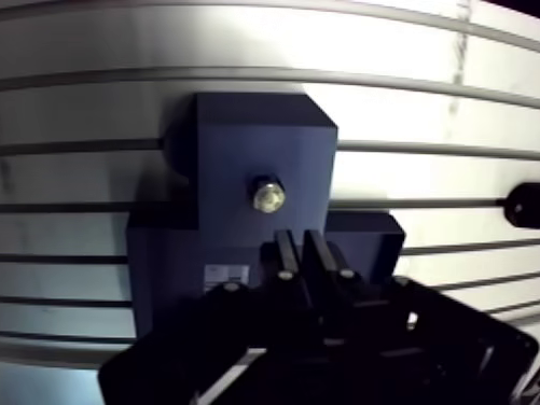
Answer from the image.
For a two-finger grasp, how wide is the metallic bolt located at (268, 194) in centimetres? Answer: 1.8
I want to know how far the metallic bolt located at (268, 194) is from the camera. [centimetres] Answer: 21.9
